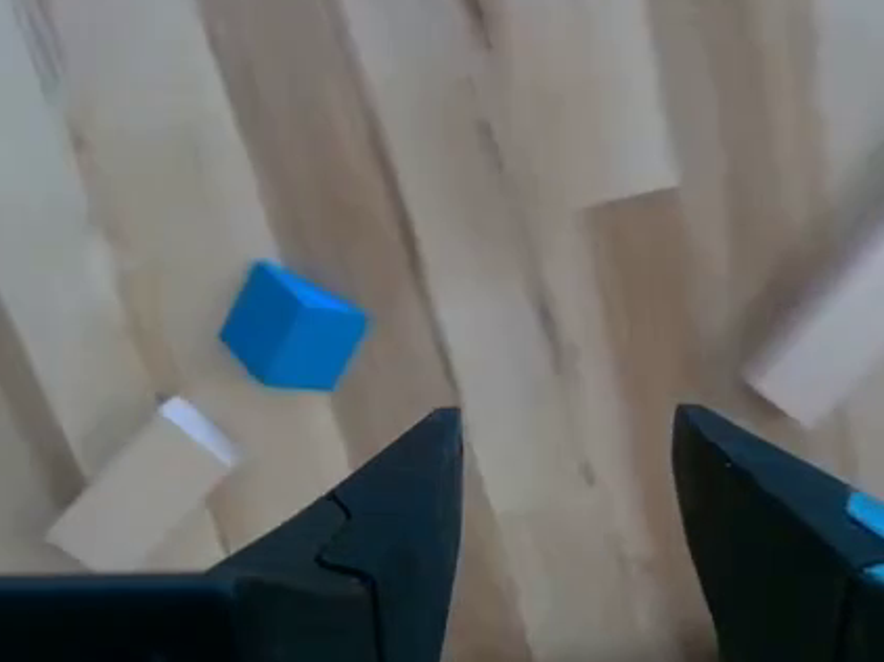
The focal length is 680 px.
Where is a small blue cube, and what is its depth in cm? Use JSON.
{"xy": [296, 327], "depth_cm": 20.9}
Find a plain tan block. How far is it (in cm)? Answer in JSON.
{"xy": [156, 482], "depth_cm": 23.6}
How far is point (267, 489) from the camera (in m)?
0.249
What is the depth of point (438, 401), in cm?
24.7
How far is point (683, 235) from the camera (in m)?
0.238
